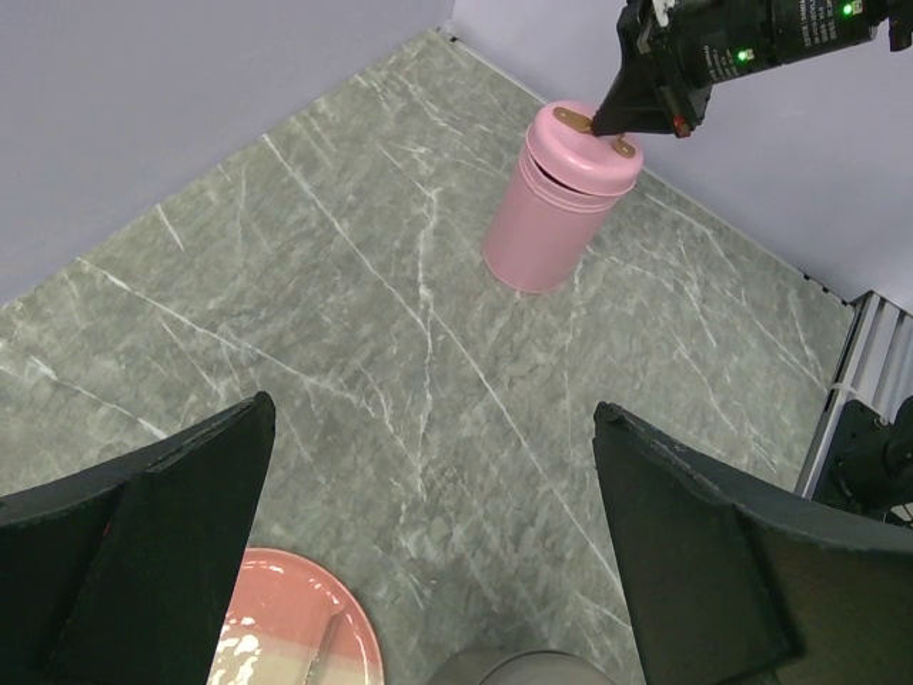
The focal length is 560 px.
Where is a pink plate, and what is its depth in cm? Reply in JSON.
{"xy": [293, 614], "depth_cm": 42.4}
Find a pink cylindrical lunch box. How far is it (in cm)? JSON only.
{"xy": [572, 174], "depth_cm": 47.7}
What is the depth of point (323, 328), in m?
0.549
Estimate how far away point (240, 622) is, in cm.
41.5
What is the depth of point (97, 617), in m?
0.078
